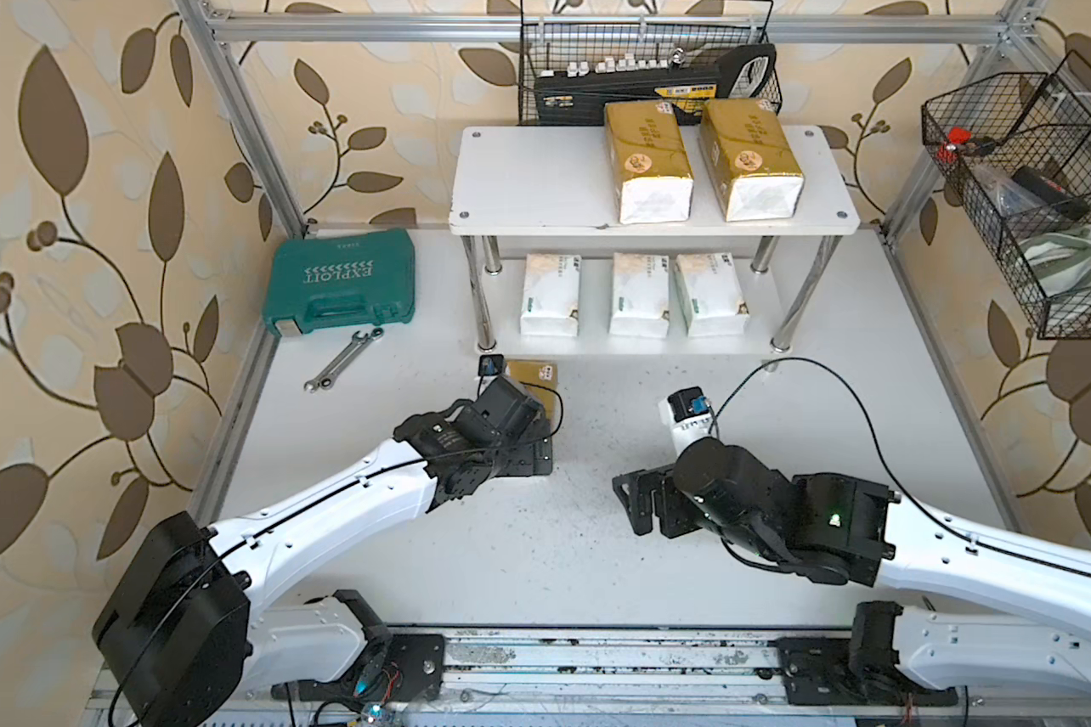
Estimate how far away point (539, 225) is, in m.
0.755
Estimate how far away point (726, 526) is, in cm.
56.0
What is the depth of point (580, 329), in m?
0.987
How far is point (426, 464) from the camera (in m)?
0.562
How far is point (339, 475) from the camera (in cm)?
52.5
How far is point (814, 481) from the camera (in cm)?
55.3
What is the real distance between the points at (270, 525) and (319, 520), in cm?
3.5
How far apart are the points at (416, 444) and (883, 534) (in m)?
0.404
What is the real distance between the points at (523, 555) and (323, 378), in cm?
43.6
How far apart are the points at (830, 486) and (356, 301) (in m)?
0.794
